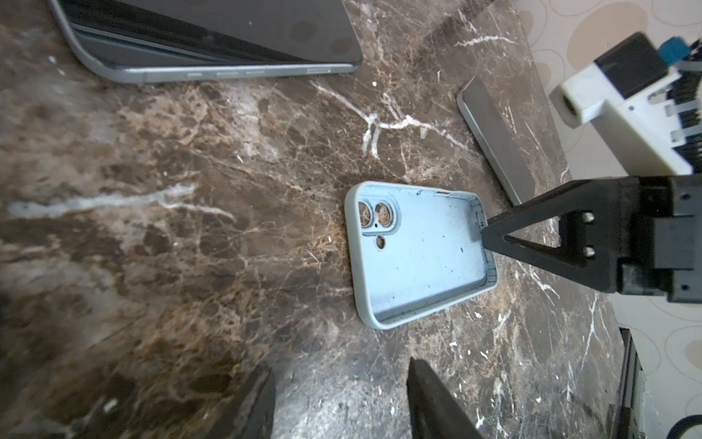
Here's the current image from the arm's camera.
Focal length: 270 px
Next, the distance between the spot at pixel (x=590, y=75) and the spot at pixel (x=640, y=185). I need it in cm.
around 7.3 centimetres
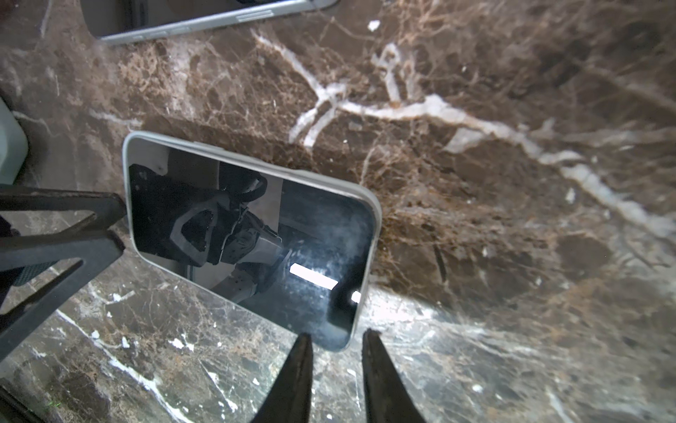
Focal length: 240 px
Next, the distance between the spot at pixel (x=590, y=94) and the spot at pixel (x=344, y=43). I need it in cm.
around 8.9 centimetres
